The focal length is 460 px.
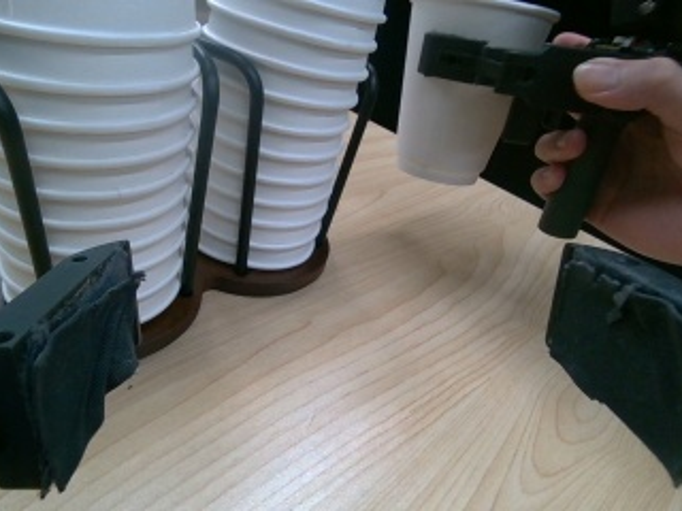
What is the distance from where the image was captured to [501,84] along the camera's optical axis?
24.3 cm

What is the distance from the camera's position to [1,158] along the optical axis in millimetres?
148

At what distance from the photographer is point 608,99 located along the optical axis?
0.23 meters

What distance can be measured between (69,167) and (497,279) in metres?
0.30

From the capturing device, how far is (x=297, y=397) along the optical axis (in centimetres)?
21.8

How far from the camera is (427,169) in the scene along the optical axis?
316 mm

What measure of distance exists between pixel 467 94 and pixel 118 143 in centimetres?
20.7

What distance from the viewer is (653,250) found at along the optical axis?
0.934ft

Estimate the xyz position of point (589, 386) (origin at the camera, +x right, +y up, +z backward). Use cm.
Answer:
(4.6, -2.4, -9.0)

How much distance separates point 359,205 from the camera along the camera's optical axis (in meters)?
0.40

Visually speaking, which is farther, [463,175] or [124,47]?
[463,175]

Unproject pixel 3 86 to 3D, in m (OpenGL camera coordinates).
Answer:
(-0.105, 0.053, -0.133)

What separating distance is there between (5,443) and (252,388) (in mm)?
159

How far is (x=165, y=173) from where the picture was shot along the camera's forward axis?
0.18 meters

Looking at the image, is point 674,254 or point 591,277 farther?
point 674,254

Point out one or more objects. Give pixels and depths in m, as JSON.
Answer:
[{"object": "cup holder", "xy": [207, 279], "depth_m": 0.257}]

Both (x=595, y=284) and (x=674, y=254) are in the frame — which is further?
(x=674, y=254)

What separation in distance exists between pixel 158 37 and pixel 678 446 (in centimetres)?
16.6
